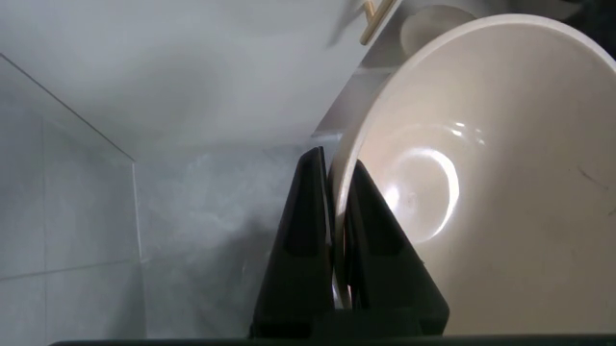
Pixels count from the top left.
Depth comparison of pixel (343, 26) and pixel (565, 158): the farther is pixel (343, 26).
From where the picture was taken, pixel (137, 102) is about 42.8 centimeters away.
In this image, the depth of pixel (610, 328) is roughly 12.8 centimeters.
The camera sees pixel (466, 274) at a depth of 16.1 centimeters.
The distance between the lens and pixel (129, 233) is 69.8 centimeters.
